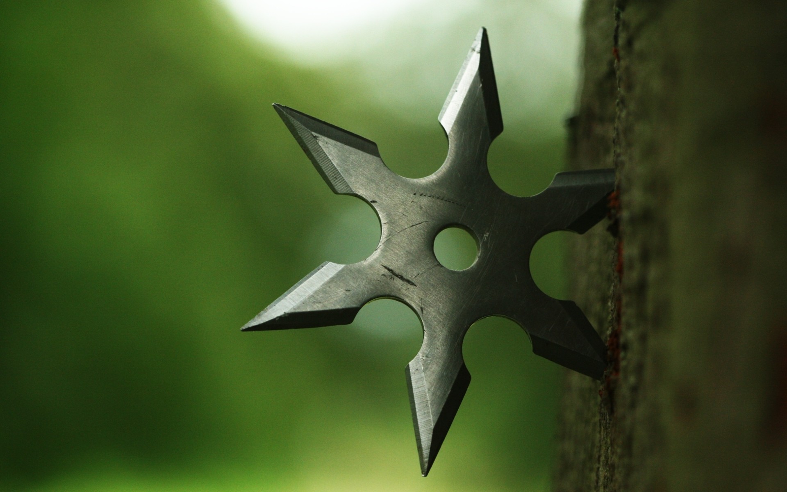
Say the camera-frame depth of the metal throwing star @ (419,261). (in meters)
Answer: 0.180 meters
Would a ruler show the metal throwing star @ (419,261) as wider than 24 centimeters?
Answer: no
